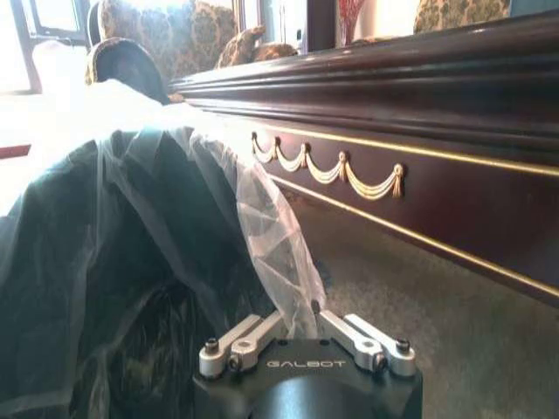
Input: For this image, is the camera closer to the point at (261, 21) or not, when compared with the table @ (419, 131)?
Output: no
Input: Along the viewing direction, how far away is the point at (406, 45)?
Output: 346 mm
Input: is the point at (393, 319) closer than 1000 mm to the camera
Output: yes
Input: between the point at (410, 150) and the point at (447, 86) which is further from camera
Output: the point at (410, 150)
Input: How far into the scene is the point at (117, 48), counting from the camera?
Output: 1382 mm
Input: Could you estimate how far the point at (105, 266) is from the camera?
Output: 194 mm
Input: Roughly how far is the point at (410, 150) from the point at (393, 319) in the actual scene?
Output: 480 mm
